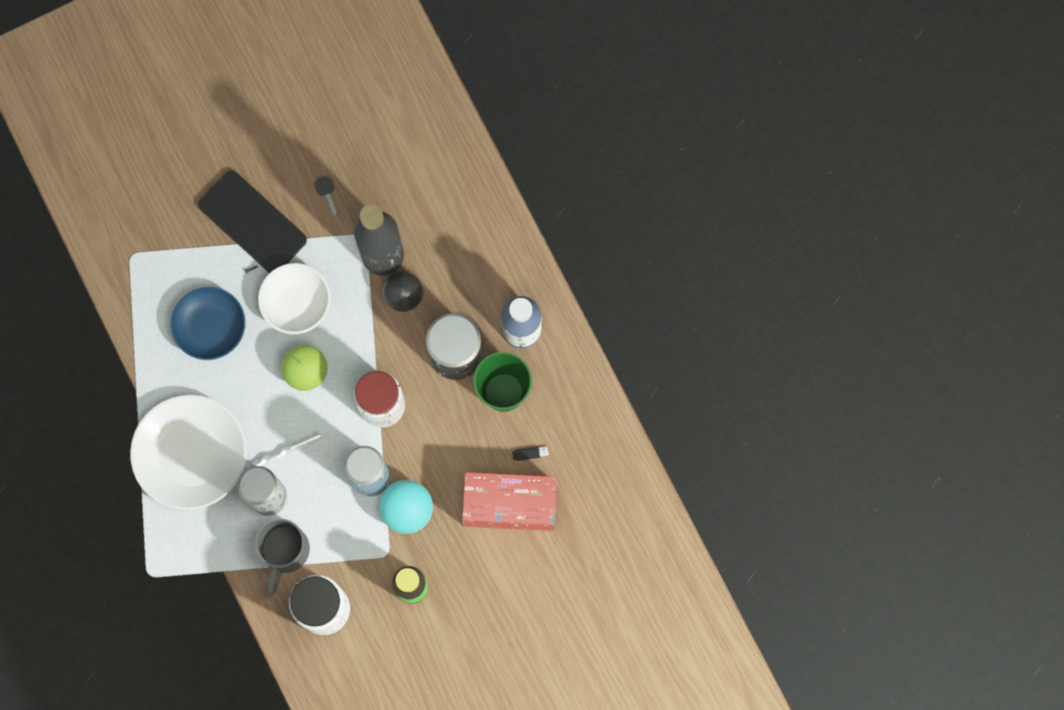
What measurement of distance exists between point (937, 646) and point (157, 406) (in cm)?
141.2

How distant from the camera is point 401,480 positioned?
3.150 meters

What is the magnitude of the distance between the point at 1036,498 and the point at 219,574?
137.4 cm

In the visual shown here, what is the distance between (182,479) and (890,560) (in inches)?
50.42

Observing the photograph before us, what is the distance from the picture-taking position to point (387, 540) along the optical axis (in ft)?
10.448

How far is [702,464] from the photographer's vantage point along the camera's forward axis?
12.757ft

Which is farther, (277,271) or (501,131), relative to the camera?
(501,131)

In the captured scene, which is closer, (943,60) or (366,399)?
(366,399)

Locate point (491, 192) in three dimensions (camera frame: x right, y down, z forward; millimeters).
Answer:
(-57, -231, 3276)

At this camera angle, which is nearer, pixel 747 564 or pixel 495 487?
pixel 495 487

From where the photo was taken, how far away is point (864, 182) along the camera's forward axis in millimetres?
3977

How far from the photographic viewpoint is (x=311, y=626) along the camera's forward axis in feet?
9.957

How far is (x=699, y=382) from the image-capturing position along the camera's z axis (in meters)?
3.914

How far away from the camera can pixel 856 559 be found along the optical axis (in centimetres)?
385.9

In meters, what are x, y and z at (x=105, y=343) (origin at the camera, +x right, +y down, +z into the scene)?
(-0.726, -0.019, 3.928)

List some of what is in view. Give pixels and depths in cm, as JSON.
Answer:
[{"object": "bowl", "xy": [294, 298], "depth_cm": 324.3}, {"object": "cup", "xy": [503, 381], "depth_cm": 322.2}]

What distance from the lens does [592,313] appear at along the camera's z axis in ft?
12.913

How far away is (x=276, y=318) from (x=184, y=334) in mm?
131
